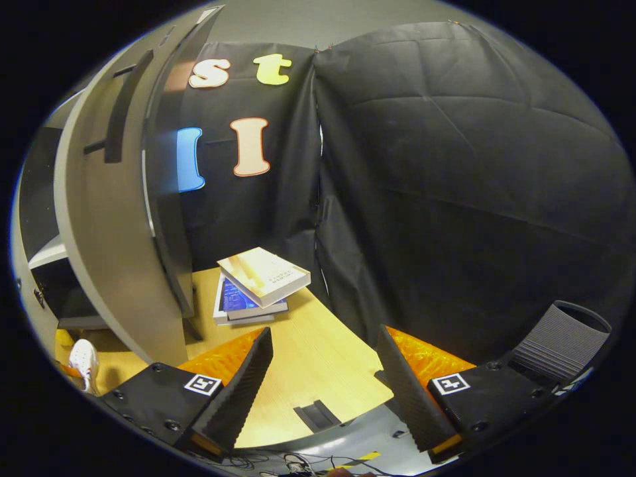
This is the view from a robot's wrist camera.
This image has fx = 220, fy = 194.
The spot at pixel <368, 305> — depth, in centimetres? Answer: 91.9 centimetres
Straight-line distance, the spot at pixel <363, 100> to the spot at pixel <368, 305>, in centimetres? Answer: 100.8 centimetres
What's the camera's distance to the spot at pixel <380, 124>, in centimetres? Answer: 62.0 centimetres
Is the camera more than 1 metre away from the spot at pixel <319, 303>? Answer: no
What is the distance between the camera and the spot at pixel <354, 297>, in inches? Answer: 37.7 inches
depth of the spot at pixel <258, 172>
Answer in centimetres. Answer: 86.1 centimetres
